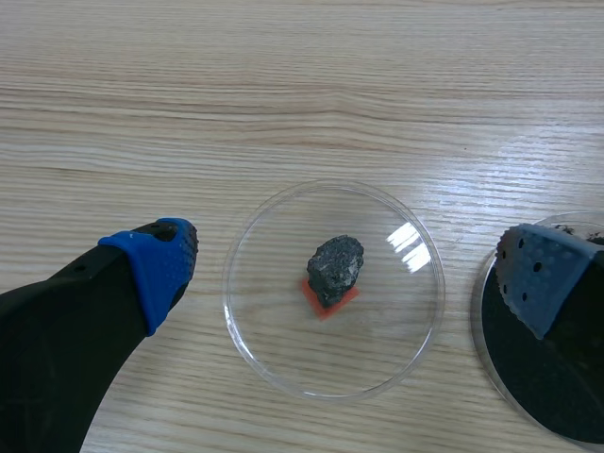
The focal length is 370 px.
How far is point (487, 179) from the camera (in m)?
0.172
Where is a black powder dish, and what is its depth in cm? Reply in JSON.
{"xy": [480, 330], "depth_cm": 15.4}
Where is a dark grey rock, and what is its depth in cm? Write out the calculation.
Pixel: (335, 269)
Endpoints: (313, 290), (358, 242)
Span in pixels = √((358 − 313)² + (290 − 242)²) = 66 px
True span ≈ 2.9 cm
Distance = focal length × true span ÷ span in pixels = 370 × 2.9 ÷ 66 = 16.3 cm
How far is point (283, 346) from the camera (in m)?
0.159
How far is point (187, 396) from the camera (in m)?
0.156
